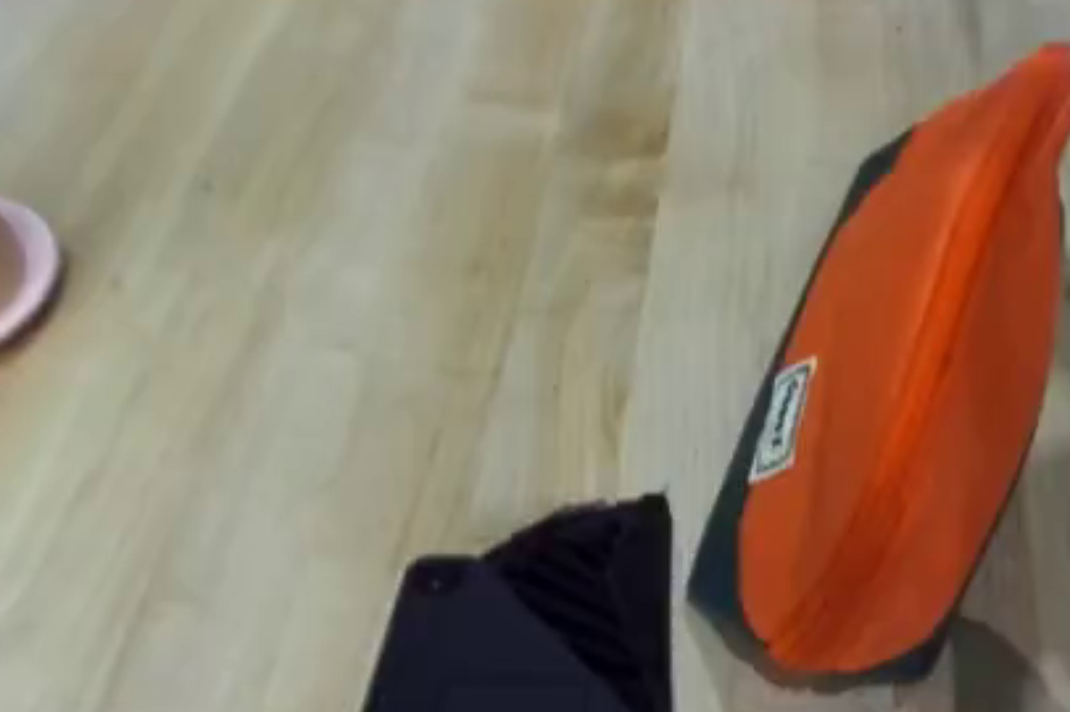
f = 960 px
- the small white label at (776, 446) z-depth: 0.27 m.
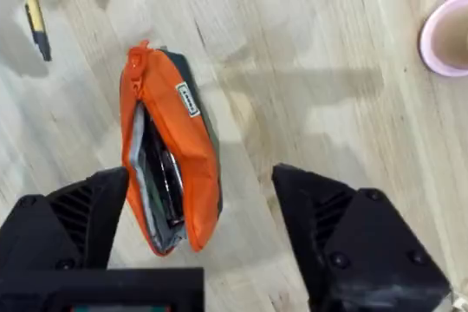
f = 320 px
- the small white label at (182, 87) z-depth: 0.33 m.
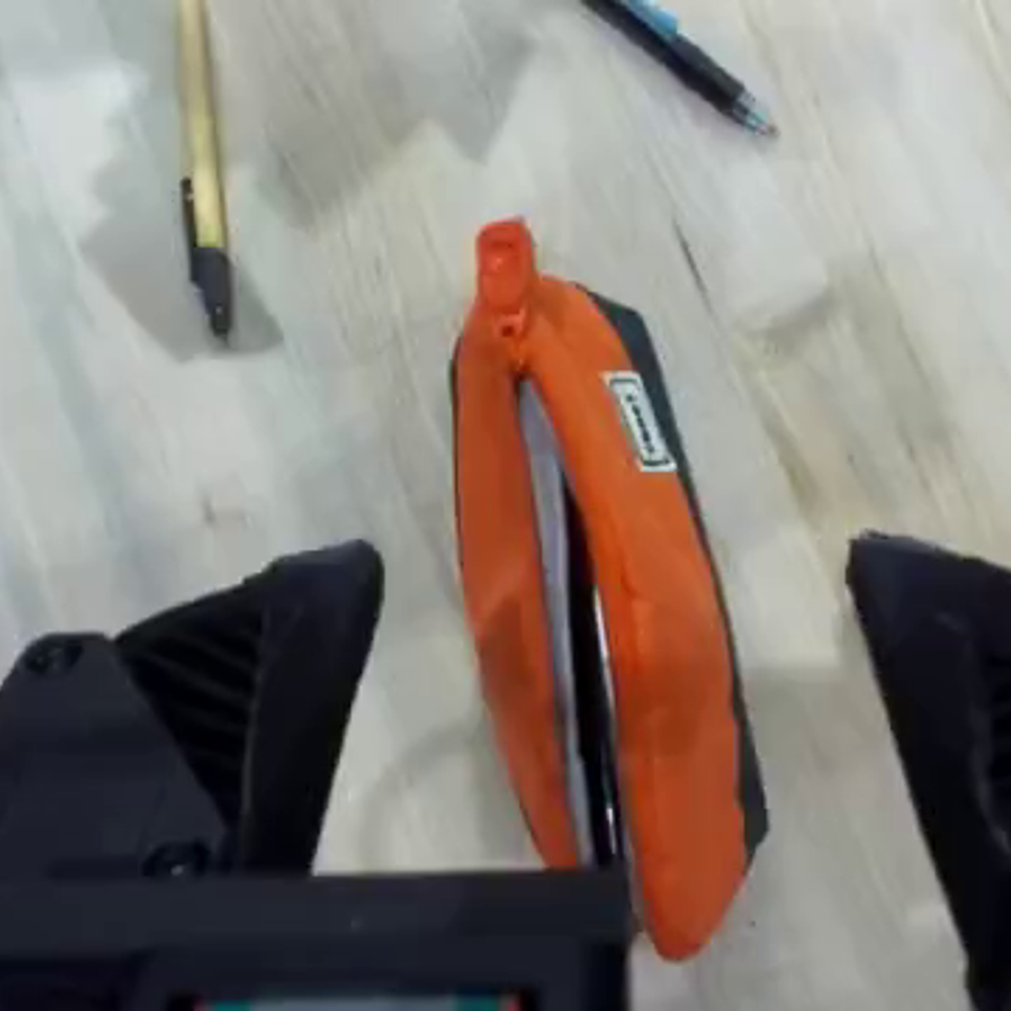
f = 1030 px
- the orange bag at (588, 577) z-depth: 0.30 m.
